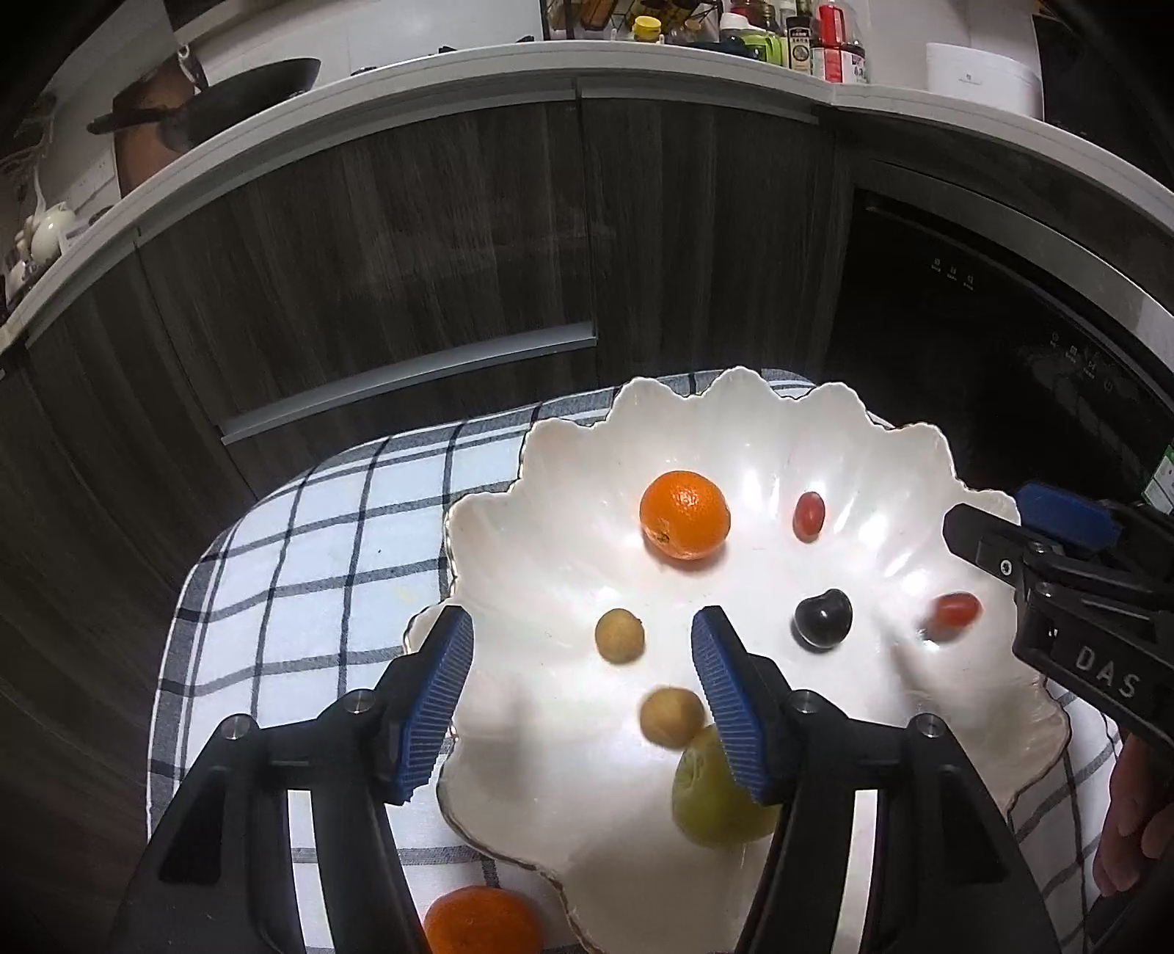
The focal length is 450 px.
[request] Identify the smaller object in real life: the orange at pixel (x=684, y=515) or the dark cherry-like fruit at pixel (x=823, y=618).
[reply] The dark cherry-like fruit
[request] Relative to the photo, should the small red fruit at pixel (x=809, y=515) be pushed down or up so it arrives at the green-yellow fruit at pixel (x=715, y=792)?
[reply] Down
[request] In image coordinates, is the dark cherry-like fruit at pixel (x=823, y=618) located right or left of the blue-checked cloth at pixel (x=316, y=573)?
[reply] Right
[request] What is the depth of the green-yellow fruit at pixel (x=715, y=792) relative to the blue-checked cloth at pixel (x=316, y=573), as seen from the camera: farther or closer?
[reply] Closer
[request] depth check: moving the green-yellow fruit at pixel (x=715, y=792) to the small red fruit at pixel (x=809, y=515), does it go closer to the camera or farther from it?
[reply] Farther
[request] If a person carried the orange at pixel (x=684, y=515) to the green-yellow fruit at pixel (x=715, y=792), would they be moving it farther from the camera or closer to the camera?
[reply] Closer
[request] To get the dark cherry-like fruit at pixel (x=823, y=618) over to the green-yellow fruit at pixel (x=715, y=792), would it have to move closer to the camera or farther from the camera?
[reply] Closer
